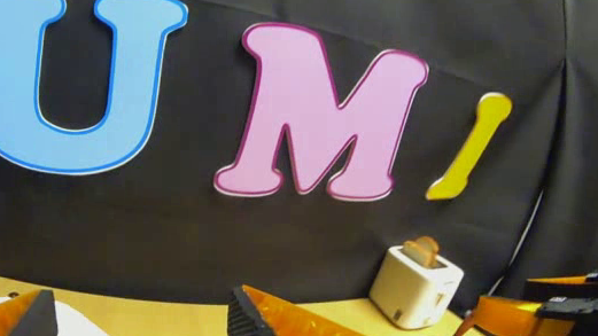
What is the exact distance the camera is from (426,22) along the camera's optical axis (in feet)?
2.010

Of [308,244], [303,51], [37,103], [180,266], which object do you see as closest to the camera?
[37,103]

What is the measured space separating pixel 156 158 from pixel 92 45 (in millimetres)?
216

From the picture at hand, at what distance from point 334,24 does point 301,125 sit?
18.8 cm

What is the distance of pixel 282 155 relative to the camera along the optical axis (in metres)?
0.599

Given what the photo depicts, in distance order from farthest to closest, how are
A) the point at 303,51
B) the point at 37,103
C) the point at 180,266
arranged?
the point at 180,266 → the point at 303,51 → the point at 37,103

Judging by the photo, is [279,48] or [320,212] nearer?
[279,48]

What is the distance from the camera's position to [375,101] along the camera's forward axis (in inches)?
24.40

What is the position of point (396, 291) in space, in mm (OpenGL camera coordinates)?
(258, -324, -822)

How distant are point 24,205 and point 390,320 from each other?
0.842m

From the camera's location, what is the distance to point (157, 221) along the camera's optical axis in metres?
0.571

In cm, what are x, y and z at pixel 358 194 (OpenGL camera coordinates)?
(11.6, -5.6, -69.5)

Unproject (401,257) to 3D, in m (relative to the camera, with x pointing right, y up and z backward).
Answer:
(0.256, -0.231, -0.828)

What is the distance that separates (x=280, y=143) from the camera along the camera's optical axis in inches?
23.09

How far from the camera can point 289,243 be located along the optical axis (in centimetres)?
69.4

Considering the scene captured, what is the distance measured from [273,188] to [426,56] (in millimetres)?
390

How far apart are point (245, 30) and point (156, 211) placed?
35.2 centimetres

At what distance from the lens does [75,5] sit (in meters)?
0.383

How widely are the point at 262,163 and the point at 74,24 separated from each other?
37.4 cm

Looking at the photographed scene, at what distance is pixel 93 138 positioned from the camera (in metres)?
0.463

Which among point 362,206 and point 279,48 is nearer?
point 279,48

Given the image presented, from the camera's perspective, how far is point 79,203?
50.4 centimetres

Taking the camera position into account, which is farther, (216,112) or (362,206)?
(362,206)
